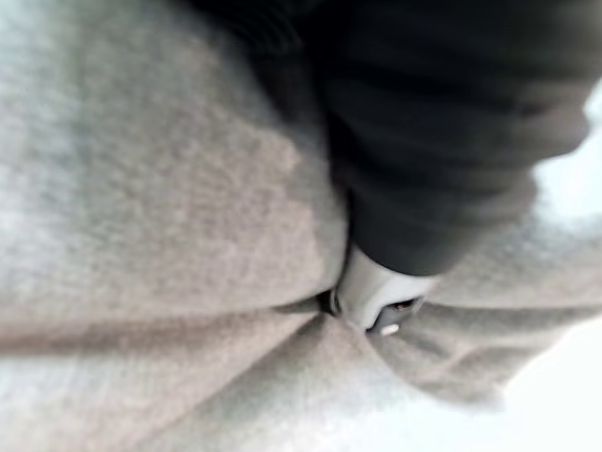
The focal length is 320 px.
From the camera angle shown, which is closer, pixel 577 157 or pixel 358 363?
pixel 577 157

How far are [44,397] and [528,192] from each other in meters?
0.109

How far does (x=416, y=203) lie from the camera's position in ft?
0.226

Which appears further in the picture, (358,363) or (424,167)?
(358,363)

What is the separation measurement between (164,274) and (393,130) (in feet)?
0.179

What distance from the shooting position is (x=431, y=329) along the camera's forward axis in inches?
4.02

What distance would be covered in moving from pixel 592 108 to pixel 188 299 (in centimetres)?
10.5

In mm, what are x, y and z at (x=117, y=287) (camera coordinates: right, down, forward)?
(-37, 12, 63)

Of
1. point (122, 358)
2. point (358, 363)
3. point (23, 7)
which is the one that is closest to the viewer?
point (23, 7)

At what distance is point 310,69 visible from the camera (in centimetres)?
7.0

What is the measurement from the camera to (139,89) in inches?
2.28

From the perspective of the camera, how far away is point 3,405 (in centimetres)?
5.9

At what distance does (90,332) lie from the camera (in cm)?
6.8

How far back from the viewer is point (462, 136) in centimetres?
5.7

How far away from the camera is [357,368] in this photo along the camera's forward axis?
104 millimetres

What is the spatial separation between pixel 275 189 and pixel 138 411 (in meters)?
0.061

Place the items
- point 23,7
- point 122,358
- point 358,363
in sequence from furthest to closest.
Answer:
point 358,363
point 122,358
point 23,7

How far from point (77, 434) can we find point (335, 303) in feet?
0.224

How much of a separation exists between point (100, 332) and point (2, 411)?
0.068 ft

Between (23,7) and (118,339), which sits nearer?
(23,7)

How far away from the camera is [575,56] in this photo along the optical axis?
0.048 metres

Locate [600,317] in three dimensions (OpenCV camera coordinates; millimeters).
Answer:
(77, 24, 81)

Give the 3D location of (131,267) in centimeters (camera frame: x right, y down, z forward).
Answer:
(-3.4, 0.8, 6.3)
